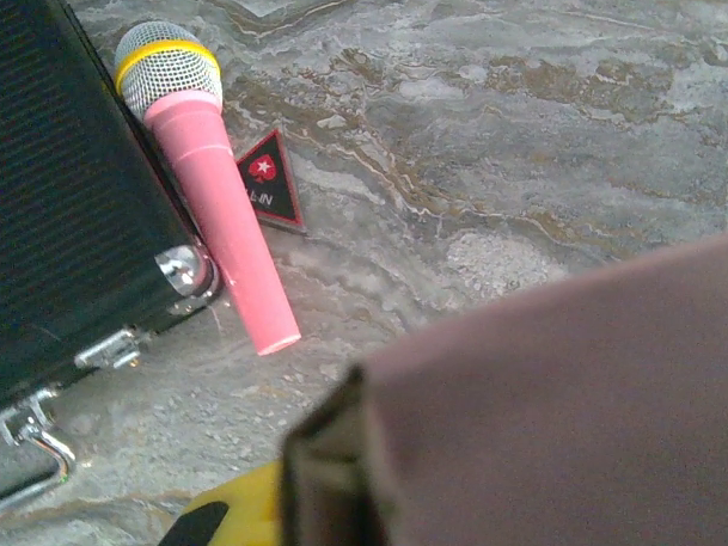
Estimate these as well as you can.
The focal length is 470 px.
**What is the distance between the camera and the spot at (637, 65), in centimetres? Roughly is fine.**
Roughly 29 cm.

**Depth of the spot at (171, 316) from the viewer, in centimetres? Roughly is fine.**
Roughly 21 cm.

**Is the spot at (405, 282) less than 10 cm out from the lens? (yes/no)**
No.

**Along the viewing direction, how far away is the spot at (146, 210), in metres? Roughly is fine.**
Roughly 0.19 m.

